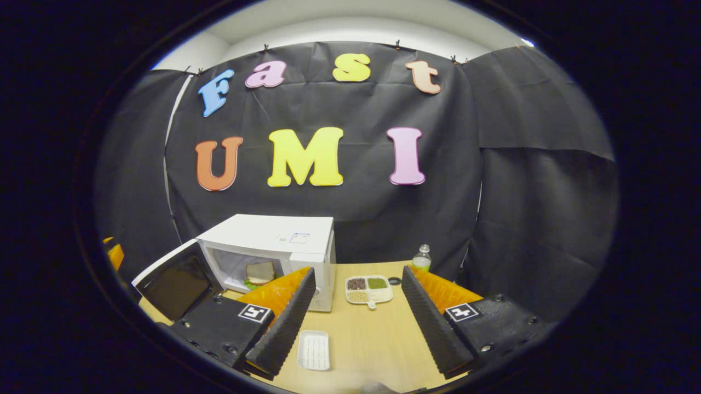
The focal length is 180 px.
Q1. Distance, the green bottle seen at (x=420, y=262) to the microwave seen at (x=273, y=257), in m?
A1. Approximately 0.413 m

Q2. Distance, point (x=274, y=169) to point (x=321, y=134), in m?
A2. Approximately 0.292 m

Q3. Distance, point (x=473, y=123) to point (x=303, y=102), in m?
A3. Approximately 0.913 m

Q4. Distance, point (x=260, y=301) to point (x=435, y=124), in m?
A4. Approximately 0.931 m

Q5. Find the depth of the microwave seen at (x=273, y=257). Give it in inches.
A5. Approximately 15.0 in

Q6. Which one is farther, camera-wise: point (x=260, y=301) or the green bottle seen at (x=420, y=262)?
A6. The green bottle seen at (x=420, y=262)

